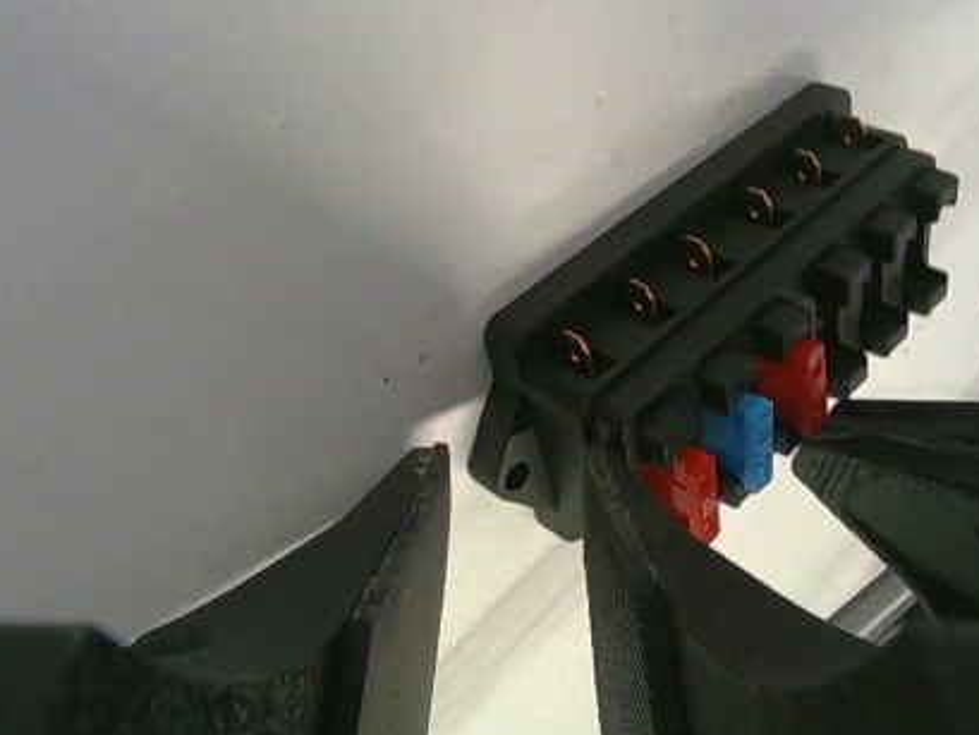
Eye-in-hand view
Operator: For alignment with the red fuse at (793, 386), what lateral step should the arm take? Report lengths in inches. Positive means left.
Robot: -1.9
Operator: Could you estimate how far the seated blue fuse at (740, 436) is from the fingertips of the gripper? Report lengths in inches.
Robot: 1.6
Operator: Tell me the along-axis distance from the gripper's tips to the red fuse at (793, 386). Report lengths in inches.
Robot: 0.2
